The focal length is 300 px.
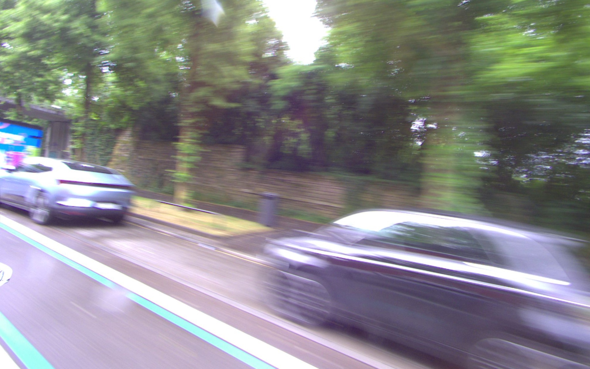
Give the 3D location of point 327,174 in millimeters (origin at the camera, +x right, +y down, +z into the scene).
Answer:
(1408, -799, 13770)

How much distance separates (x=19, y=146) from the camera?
34.8ft

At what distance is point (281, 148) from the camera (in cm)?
1562

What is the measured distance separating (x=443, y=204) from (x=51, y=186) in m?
8.47

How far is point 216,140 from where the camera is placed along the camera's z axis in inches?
701

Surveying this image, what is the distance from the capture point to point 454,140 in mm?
5850

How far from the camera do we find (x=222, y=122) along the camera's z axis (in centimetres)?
1901

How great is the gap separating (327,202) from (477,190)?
5.53m

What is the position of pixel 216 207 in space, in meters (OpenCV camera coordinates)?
(-3.70, 0.66, 14.01)

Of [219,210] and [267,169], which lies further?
[267,169]

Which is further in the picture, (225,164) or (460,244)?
(225,164)

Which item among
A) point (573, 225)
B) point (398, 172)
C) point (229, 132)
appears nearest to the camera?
point (573, 225)

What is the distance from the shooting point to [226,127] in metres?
18.3

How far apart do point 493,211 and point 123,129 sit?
839 inches

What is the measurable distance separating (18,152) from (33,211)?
530 cm

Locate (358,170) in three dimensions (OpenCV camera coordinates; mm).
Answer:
(2717, -941, 13230)

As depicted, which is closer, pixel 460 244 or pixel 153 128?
pixel 460 244

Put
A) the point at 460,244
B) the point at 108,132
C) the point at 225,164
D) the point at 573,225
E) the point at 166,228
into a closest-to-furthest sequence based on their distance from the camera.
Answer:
the point at 460,244
the point at 166,228
the point at 573,225
the point at 225,164
the point at 108,132

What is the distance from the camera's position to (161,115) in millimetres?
19476

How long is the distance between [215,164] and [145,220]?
8251mm

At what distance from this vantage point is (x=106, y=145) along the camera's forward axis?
23421 mm

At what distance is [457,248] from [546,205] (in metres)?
9.19

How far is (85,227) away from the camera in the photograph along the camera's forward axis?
24.4 feet
